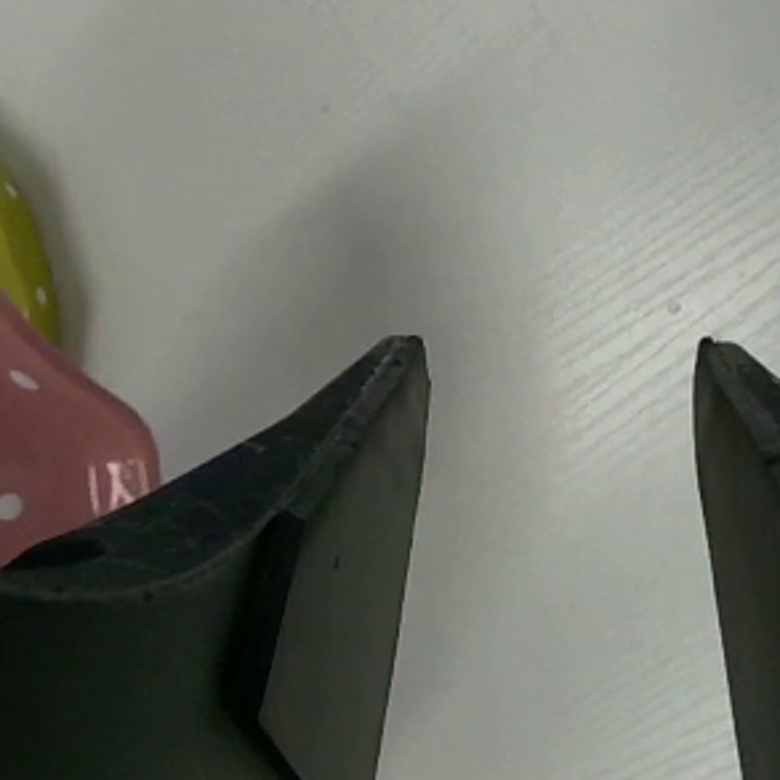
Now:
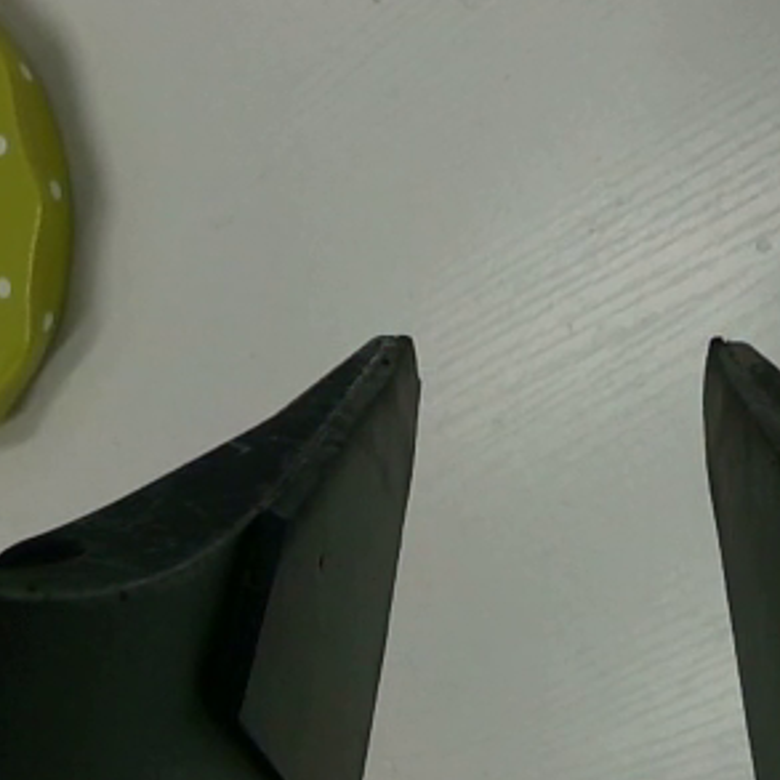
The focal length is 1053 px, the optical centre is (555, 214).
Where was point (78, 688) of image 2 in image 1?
on the gripper
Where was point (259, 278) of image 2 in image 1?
[231, 365]
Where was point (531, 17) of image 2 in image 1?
[460, 117]
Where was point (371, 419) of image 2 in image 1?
on the gripper
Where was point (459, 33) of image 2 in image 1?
[398, 134]
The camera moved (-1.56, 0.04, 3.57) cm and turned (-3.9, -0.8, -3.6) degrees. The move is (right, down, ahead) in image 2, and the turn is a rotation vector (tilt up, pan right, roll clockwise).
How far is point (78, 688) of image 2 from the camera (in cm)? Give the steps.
In image 1: it moves with the camera, so can't triangulate
Depth by eye ≈ 5.2 cm
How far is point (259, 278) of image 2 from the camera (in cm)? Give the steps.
In image 1: (231, 365)
Lens distortion: small
Corrected for the turn = (231, 365) rotated by (3.9, 0.8, 3.6) degrees = (243, 272)
Disparity in x = 243 − 259 = -16 px
Pixels from centre = 243 − 555 = -312 px
Depth = (focal length × move right − pixels from centre × move ahead) / disparity = (1053 × (-1.56) − (-312) × 3.57) / (-16) = (-1642.68 − (-1113.84)) / (-16) = -528.84 / (-16) = 33.1 cm
